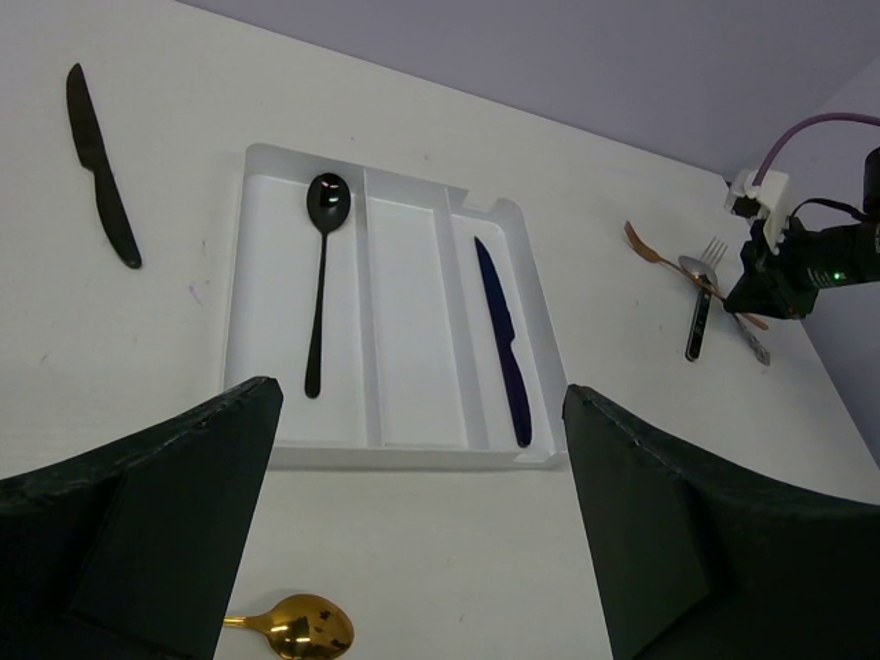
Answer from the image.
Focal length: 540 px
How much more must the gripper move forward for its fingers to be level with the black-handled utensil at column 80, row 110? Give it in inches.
12.8 inches
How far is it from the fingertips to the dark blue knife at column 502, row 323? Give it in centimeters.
34.6 centimeters
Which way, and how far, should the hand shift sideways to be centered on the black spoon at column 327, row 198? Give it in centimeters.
9.1 centimeters left
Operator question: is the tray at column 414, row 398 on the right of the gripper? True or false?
false
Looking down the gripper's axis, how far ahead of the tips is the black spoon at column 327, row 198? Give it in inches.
11.5 inches
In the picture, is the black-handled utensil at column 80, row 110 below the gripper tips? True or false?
false
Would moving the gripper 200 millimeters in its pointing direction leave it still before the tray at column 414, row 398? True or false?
false
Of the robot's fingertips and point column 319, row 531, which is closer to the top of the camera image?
the robot's fingertips
